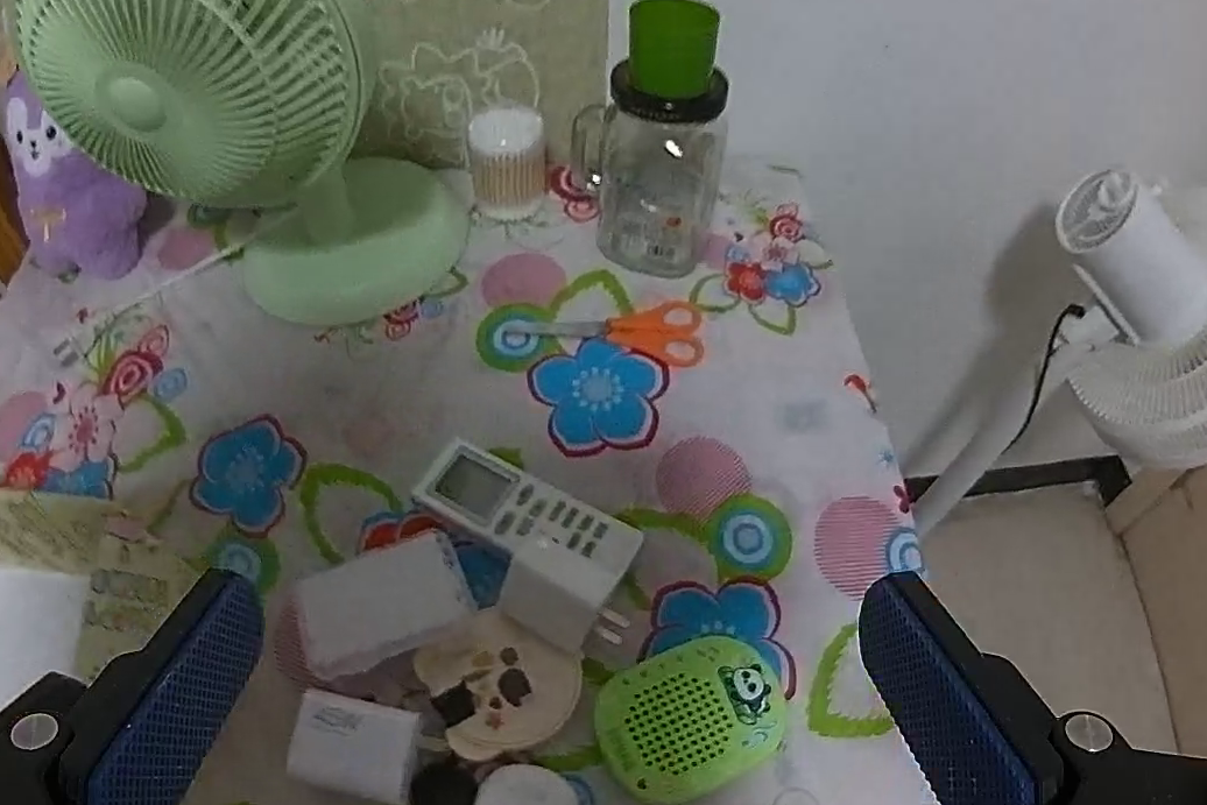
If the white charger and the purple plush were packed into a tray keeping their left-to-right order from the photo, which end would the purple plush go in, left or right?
Left
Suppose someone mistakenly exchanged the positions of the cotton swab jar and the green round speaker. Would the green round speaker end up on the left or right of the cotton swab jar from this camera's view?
Left
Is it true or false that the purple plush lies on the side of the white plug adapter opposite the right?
True
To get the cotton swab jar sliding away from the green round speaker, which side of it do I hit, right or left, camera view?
Right
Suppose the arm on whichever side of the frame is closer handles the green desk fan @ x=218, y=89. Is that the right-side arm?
No
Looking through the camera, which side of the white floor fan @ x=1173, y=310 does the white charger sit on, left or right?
Left
